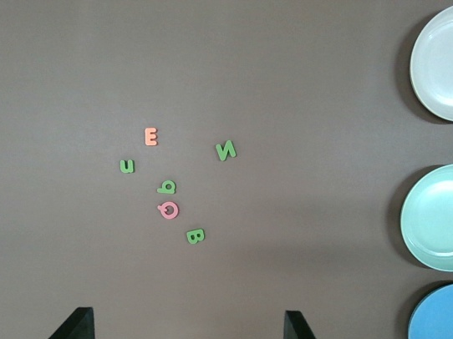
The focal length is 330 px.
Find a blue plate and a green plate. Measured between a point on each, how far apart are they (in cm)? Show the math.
Blue plate: pixel (442, 323), depth ≈ 62.2 cm
Green plate: pixel (438, 208), depth ≈ 59.6 cm
Difference in the image plane ≈ 22.6 cm
Depth difference = 62.2 - 59.6 = 2.6 cm
Distance = sqrt(difference in the image plane^2 + depth difference^2) = sqrt(22.6^2 + 2.6^2) = 22.7 cm
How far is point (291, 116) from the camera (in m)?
0.589
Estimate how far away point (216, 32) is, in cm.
57.5
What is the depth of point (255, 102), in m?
0.588
